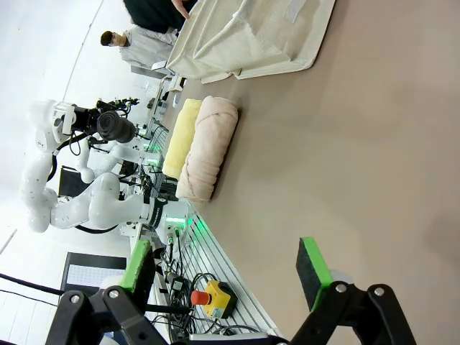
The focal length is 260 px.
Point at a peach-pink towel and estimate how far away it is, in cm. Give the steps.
Position in the image: (208, 146)
Edges: (193, 200), (223, 98)
Span in the image = sqrt((223 - 193)**2 + (200 - 98)**2) = 106 px
True span ~ 20.9 cm
Distance = focal length * true span / span in the image = 260 * 20.9 / 106 = 51.3 cm
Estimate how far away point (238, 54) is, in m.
0.388
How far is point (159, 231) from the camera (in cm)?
102.1
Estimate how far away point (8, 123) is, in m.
3.590
